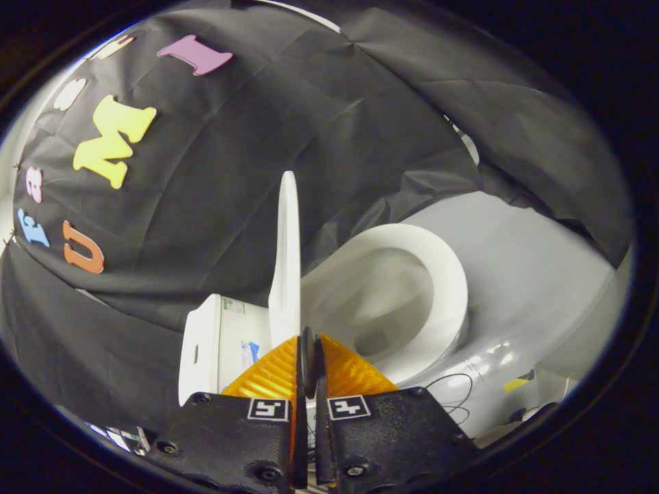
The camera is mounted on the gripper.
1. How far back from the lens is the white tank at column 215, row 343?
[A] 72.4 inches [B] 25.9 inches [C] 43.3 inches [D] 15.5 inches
D
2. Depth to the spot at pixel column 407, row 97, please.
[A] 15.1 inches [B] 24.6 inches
B
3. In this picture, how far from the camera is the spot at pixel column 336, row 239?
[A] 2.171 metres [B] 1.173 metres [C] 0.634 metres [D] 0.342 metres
B
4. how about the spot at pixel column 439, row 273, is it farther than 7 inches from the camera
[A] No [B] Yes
B
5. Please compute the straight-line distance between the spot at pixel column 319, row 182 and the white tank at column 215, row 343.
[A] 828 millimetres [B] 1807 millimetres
A
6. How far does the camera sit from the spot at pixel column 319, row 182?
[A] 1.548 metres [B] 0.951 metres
B
